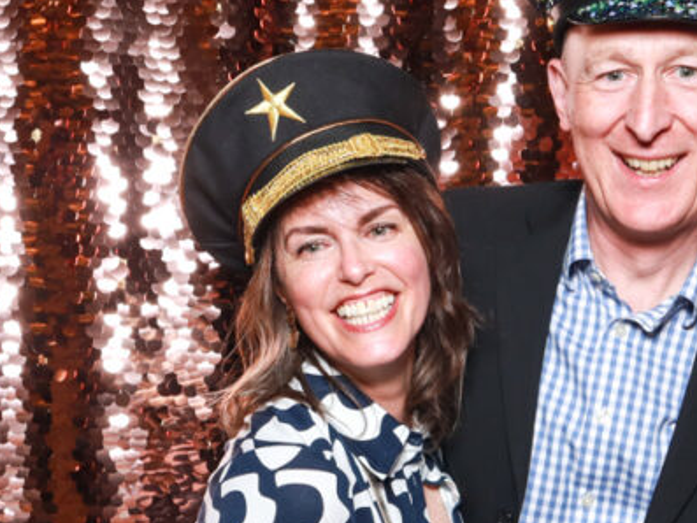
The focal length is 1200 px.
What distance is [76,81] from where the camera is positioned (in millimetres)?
1892

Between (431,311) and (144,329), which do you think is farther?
(144,329)

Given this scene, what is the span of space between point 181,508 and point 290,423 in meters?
0.68

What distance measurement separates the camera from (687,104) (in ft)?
4.26

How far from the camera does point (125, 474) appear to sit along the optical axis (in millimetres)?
1856

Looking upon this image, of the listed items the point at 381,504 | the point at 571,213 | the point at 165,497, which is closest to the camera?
the point at 381,504

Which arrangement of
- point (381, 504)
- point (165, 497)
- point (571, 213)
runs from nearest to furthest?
point (381, 504), point (571, 213), point (165, 497)

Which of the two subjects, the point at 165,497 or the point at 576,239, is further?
the point at 165,497

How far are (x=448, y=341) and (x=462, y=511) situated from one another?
0.64 feet

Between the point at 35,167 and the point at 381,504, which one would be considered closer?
the point at 381,504

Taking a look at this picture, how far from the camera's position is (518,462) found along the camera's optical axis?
1295mm

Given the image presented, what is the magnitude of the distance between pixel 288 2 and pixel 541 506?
36.6 inches

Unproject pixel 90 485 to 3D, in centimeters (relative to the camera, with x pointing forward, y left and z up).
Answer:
(185, 38, -34)

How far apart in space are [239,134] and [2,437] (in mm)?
798

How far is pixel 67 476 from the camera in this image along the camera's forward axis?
1854 mm

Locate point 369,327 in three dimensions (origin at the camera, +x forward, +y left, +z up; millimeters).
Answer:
(1240, -23, -68)

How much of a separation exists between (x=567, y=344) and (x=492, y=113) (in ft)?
1.93

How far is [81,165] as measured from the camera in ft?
6.15

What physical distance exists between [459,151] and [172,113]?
17.0 inches

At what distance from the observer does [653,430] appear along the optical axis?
1.28 metres

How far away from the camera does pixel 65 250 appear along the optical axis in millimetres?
1875

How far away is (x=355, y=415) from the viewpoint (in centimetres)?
124

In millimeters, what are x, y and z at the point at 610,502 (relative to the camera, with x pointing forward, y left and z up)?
(1274, -285, -263)
